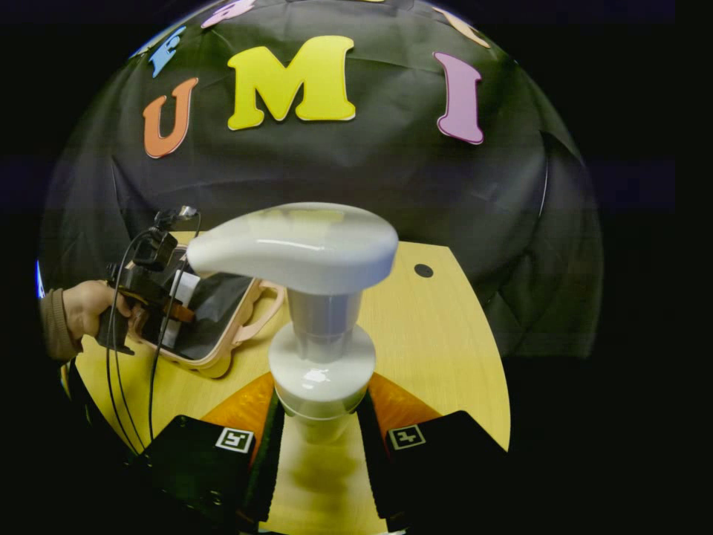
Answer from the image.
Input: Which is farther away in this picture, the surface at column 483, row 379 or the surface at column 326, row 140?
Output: the surface at column 326, row 140
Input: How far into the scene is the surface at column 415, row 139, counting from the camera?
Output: 56.0 cm
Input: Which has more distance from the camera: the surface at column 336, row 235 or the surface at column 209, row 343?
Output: the surface at column 209, row 343
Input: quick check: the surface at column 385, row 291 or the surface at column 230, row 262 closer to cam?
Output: the surface at column 230, row 262
